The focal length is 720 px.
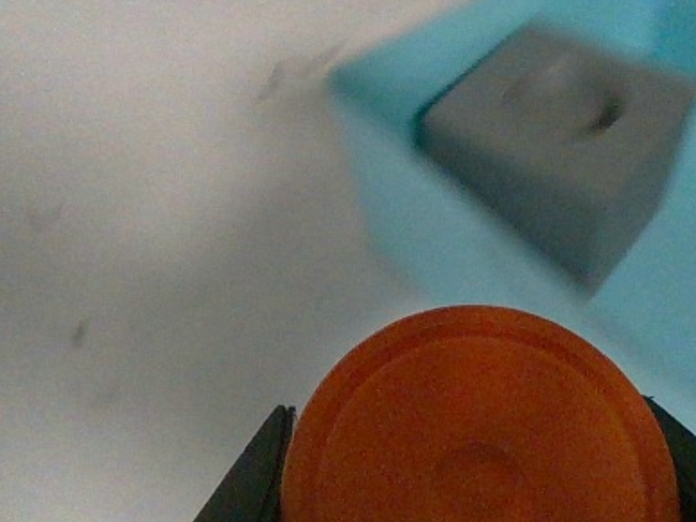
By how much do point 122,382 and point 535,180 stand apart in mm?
209

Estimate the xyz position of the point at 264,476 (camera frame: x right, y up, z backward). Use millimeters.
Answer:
(-9, -24, -81)

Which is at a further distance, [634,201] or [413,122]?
[413,122]

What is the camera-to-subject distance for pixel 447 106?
0.319m

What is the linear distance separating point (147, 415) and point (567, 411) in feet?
0.908

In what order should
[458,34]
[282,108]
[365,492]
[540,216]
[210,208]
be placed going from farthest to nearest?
1. [282,108]
2. [210,208]
3. [458,34]
4. [540,216]
5. [365,492]

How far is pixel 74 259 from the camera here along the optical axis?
390mm

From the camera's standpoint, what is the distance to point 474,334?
0.085 meters

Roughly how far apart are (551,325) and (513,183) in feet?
0.729

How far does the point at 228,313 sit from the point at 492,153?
152 millimetres

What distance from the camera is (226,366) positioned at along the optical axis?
1.113 ft

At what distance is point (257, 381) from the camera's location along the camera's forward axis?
0.333 m

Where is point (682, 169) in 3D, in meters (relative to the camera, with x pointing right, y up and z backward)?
(0.187, 0.051, -0.391)

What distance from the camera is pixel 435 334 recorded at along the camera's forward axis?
86 mm

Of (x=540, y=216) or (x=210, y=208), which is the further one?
(x=210, y=208)

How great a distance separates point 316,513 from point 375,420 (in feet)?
0.040

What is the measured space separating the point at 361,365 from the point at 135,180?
0.368 metres

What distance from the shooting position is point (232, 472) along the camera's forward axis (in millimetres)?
82

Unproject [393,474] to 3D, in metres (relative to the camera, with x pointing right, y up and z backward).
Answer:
(0.005, -0.024, -0.080)

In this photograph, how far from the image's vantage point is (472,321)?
3.38 inches

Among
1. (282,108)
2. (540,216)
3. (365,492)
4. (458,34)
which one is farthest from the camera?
(282,108)

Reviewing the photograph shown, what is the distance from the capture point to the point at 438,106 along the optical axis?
0.320 metres

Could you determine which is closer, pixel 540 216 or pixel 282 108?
pixel 540 216
